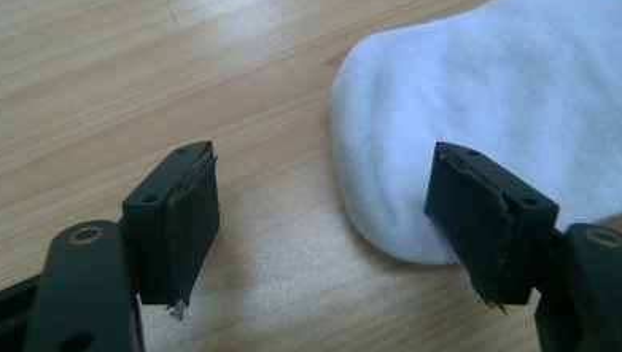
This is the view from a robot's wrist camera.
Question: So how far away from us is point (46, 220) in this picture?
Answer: The depth is 109 millimeters.

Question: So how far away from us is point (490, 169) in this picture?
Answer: The depth is 80 millimeters.

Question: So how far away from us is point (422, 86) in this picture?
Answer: The depth is 116 millimeters.

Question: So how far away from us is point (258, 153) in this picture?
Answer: The depth is 118 millimeters.

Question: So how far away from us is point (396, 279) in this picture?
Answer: The depth is 100 millimeters.

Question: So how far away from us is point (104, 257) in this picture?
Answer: The depth is 60 millimeters.

